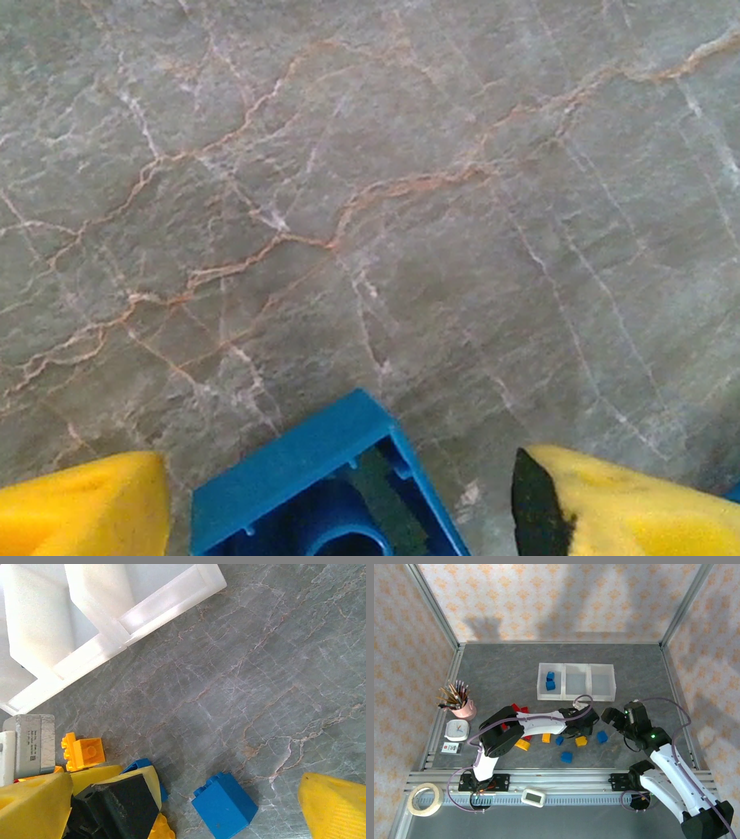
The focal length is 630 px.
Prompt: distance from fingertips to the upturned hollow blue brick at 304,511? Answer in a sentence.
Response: I estimate 0.7 centimeters.

